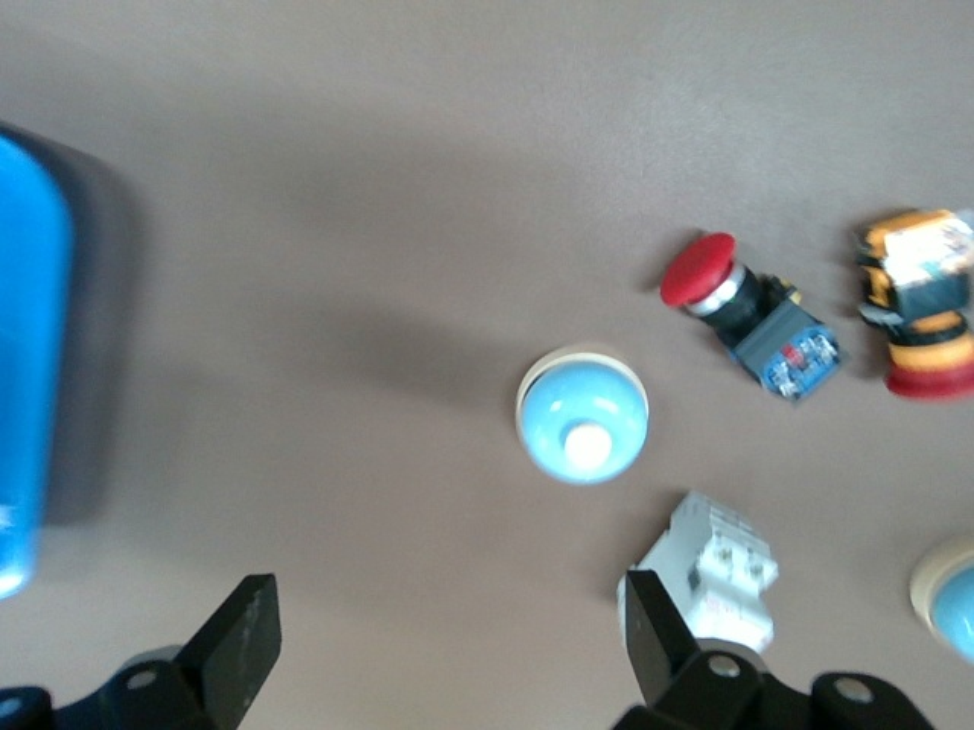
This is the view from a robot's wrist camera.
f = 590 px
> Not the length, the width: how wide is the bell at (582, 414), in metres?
Something like 0.059 m.
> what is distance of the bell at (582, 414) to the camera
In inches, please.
Somewhere near 10.1 in.
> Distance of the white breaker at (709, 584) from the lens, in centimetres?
Around 26.4 cm.
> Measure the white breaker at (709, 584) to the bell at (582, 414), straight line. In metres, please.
Somewhere around 0.098 m.
